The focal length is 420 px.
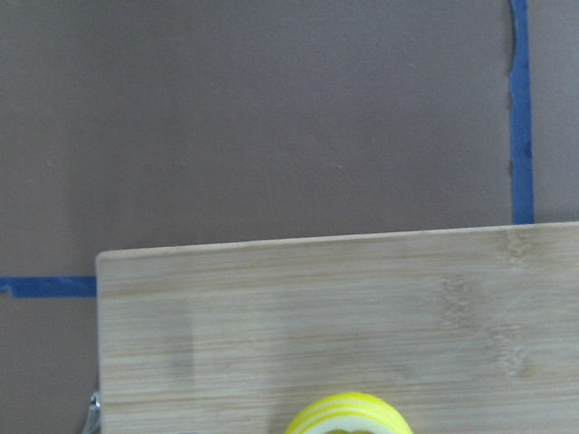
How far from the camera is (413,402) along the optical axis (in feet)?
0.62

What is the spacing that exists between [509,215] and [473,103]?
0.189ft

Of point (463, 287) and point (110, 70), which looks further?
point (110, 70)

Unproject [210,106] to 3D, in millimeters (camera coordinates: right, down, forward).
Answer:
(-40, -54, 208)

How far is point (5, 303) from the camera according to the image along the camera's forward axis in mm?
204

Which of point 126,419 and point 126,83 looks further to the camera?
point 126,83

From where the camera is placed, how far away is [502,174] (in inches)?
8.03

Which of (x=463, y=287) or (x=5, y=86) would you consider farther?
(x=5, y=86)

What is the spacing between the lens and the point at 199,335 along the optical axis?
189mm

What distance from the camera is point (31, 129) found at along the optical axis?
20.9 centimetres

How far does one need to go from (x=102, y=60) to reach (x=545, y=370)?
0.26 m

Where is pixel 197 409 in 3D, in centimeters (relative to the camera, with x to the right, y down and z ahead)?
(-4.2, 8.7, 18.8)

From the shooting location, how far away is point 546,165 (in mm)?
204

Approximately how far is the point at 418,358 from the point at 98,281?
0.15 meters

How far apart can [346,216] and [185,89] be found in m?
0.10

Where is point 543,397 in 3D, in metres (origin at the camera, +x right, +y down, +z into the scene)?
(0.114, 0.082, 0.188)

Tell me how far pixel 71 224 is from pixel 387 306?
15.8 cm

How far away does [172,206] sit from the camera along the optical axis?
8.11 inches

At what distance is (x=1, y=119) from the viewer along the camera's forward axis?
210mm

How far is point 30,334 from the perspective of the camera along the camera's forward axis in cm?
20.3

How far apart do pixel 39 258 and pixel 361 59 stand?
0.614 feet
